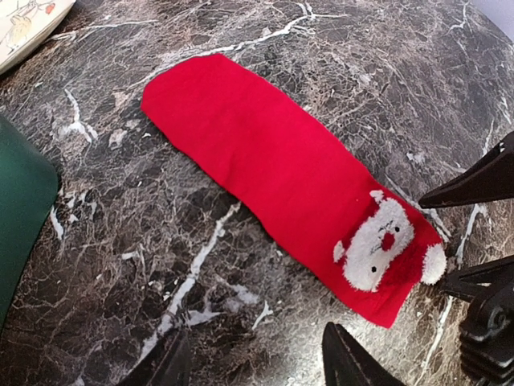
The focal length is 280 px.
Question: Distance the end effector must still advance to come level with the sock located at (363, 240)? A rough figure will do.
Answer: 66 mm.

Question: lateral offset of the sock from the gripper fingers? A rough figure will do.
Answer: 64 mm to the right.

